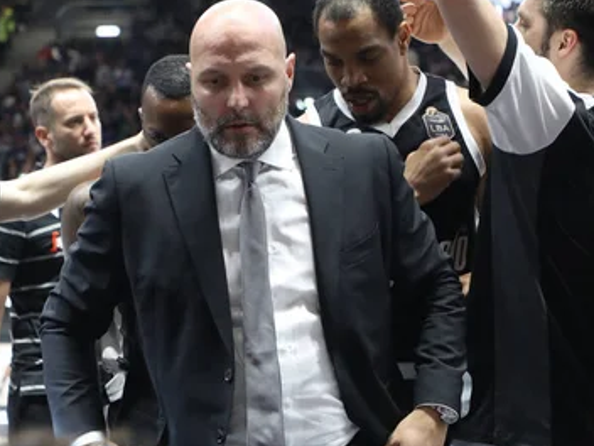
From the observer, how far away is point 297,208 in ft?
9.21

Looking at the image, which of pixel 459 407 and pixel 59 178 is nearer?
pixel 459 407

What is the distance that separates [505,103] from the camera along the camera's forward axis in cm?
272

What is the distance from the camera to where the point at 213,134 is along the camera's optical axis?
2784mm

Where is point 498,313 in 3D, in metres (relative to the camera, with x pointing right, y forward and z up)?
(0.49, 2.99, -0.22)

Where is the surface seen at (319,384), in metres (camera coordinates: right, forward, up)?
(0.05, 2.70, -0.35)

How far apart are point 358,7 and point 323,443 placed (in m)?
1.32

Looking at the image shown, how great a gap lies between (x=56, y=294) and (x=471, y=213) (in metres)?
1.27

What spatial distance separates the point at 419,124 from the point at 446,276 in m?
0.80

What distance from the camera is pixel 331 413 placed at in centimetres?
270

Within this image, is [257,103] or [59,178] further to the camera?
[59,178]

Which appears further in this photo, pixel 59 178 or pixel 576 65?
pixel 59 178

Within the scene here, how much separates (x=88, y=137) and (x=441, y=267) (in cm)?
242

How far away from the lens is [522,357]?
296 cm

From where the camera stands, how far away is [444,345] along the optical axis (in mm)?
2797

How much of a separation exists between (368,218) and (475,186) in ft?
2.48

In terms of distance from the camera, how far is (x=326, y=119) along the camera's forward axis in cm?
366

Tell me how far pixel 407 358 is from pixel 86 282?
84cm

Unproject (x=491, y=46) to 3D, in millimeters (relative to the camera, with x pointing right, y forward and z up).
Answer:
(417, 2660, 377)

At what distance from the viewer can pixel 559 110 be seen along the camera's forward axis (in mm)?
2787

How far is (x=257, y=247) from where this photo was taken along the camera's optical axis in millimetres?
2741
